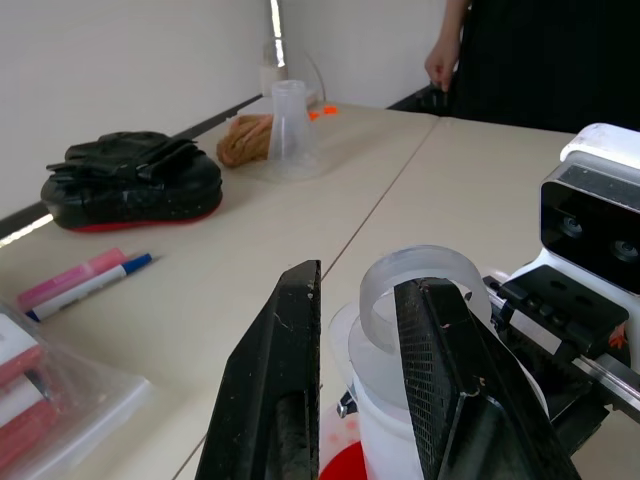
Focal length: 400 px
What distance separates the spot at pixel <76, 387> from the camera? 11.5in, roughly.
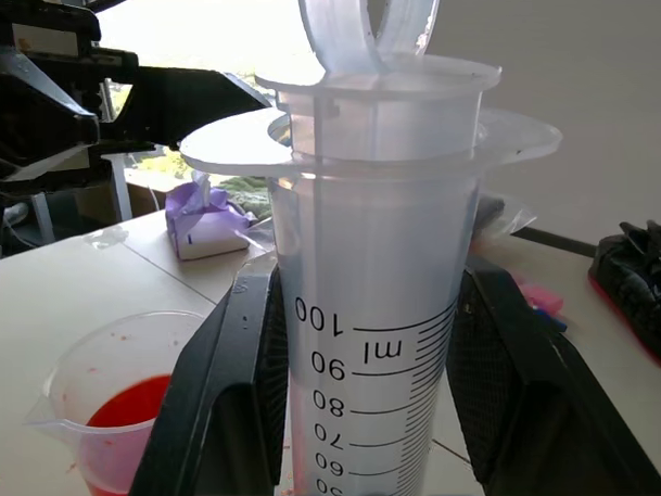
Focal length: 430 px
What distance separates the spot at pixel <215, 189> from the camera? 24.5in, roughly.
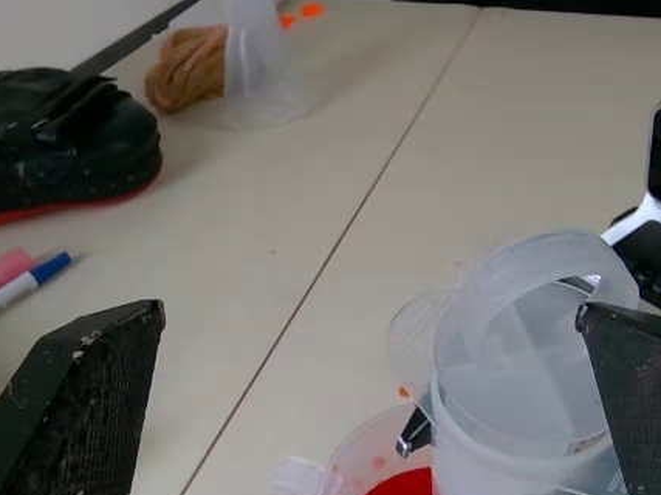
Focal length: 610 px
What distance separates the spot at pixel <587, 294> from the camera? 5.0in, roughly.
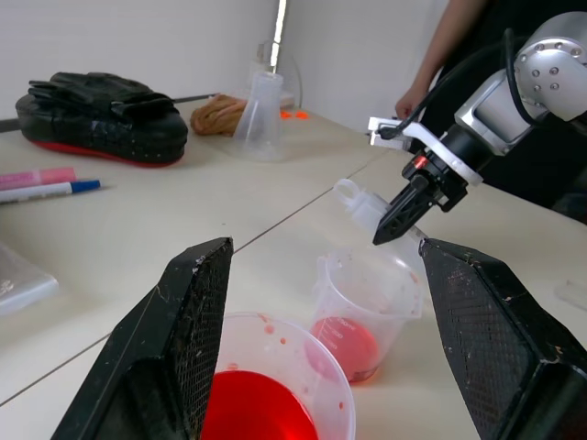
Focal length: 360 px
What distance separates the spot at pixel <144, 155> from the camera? 18.8in, roughly.
